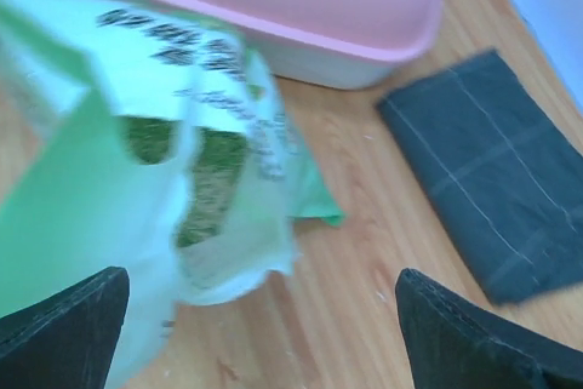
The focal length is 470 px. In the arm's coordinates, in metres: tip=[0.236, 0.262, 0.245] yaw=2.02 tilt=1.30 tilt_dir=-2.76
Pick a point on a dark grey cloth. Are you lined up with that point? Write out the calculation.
Dark grey cloth: at (529, 213)
Where the gripper would land, going straight down: (192, 370)
Offset right in the image ~ 0.308 m
Offset up in the image ~ 0.152 m
Image right, in the arm's axes = (cos(yaw), sin(yaw)) = (cos(2.02), sin(2.02)) = (-0.434, 0.901)
Image up, in the arm's axes = (-sin(yaw), cos(yaw)) = (-0.901, -0.434)
Move = offset right * image right + offset up * image up = 0.308 * (-0.434, 0.901) + 0.152 * (-0.901, -0.434) = (-0.271, 0.212) m
New position = tip + move = (0.236, 0.262) + (-0.271, 0.212) = (-0.035, 0.474) m
Distance to move = sqrt((-0.271)**2 + 0.212**2) = 0.344 m
Lined up (within 0.02 m)? 0.344 >= 0.02, so no
